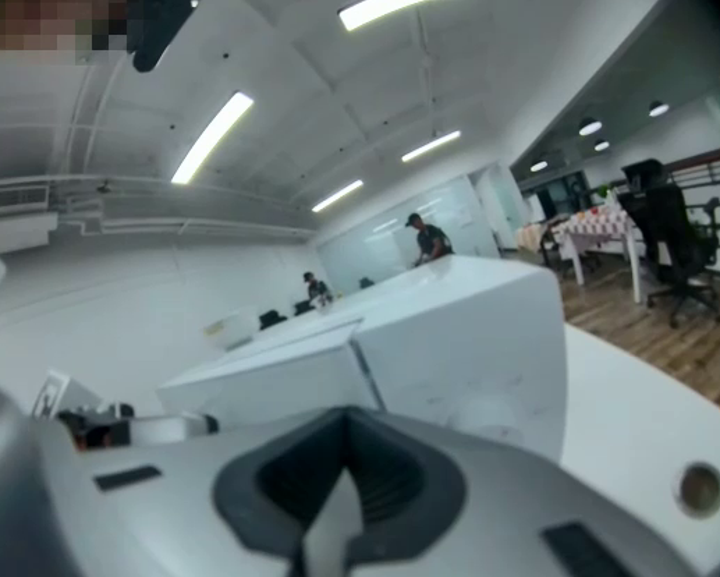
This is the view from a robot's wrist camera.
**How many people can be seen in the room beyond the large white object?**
Two people can be seen there.

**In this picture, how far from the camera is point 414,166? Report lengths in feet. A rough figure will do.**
16 ft.

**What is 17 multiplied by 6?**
17 multiplied by 6 is 102.

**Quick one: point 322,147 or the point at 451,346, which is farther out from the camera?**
Point 322,147.

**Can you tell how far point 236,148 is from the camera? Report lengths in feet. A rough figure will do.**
9 ft.

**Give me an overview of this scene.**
This is a tilted view of a bright indoor workspace with white walls and long ceiling lights. A big white object stands on a white surface in front of the camera, with people behind it. On the right, there is a black office chair on a wood-look floor near a table with a patterned cover.

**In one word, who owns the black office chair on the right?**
Unknown

